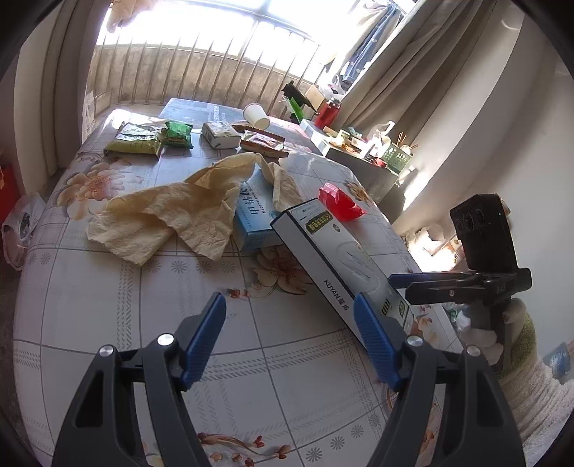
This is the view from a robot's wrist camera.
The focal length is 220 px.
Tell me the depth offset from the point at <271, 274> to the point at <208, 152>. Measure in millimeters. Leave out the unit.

110

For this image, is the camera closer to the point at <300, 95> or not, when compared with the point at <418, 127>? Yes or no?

no

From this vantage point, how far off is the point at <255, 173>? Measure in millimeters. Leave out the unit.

278

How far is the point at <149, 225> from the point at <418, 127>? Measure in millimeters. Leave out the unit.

1498

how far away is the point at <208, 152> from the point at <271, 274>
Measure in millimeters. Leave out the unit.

244

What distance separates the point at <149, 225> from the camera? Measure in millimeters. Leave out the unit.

186

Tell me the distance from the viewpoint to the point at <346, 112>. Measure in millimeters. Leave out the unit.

1048

